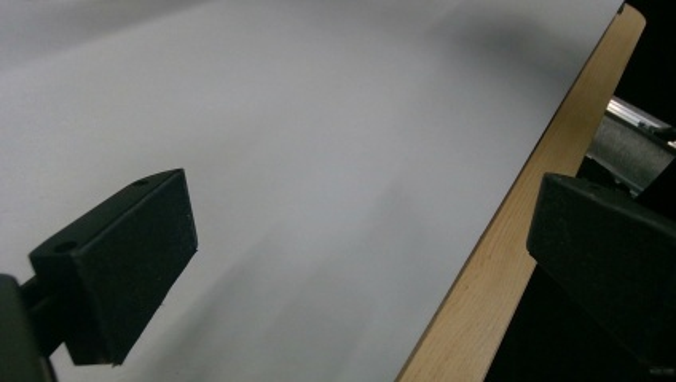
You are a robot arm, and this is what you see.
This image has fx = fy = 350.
For pixel (198,27) versus pixel (62,223), closer to the camera is pixel (62,223).
For pixel (558,105) versus pixel (61,139), closer to the camera is pixel (61,139).
For pixel (579,194) versus pixel (244,271), closer to the camera is pixel (579,194).
Measured from the camera, pixel (635,271) is 0.06 m away.
distance from pixel (62,223) to pixel (635,271) is roughly 0.17 m
The distance from pixel (198,27) to pixel (558,105) is 0.23 m.
